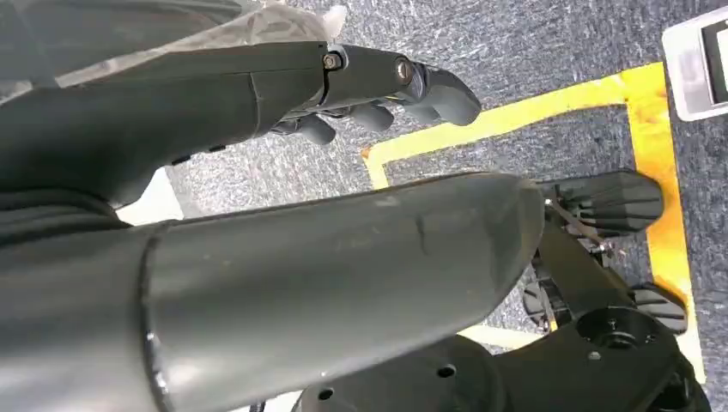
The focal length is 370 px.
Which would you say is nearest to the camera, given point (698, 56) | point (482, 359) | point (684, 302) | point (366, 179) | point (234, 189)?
point (482, 359)

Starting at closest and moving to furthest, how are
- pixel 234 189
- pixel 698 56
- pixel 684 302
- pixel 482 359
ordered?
pixel 482 359
pixel 698 56
pixel 684 302
pixel 234 189

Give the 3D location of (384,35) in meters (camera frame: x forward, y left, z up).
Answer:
(0.686, -0.026, 0.323)

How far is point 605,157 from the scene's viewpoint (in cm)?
54.9

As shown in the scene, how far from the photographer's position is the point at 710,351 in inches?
22.17

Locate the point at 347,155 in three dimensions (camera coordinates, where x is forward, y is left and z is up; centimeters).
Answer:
(85.1, 5.3, 12.1)

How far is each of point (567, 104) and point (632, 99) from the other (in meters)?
0.083

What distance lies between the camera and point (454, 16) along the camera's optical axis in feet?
1.982

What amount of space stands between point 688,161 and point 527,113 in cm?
22.3

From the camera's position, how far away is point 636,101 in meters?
0.502

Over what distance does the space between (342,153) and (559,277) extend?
0.600m

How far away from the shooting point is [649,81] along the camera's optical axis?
48.6 cm

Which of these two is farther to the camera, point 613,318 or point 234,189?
point 234,189

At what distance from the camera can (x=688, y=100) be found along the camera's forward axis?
467mm

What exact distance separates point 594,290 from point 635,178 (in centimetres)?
30.9

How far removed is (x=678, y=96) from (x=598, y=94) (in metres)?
0.091

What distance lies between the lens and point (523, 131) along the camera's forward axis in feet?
2.010

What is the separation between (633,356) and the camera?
0.219 meters

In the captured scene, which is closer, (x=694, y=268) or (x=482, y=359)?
(x=482, y=359)

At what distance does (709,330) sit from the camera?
21.78 inches

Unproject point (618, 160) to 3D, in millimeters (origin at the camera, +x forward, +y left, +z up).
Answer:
(540, -368, 70)

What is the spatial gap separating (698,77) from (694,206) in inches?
6.81

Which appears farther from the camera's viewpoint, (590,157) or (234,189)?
(234,189)
